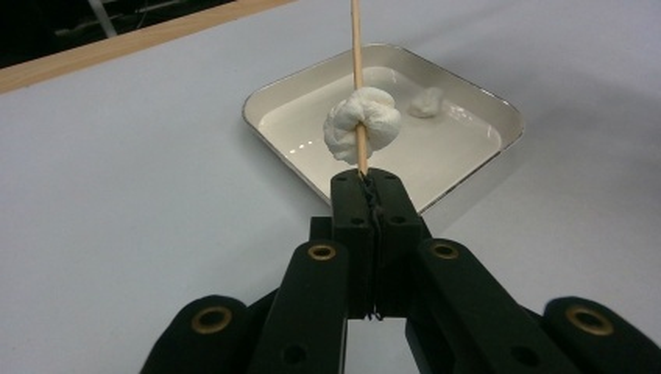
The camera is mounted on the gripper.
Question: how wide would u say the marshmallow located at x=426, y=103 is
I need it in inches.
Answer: approximately 0.9 in

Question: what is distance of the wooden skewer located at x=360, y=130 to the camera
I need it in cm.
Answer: approximately 14.3 cm

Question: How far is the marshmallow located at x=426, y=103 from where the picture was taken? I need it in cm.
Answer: approximately 25.7 cm

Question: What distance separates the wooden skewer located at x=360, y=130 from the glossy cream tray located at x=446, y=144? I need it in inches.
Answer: approximately 4.4 in

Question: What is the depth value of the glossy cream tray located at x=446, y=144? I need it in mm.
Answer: approximately 233 mm

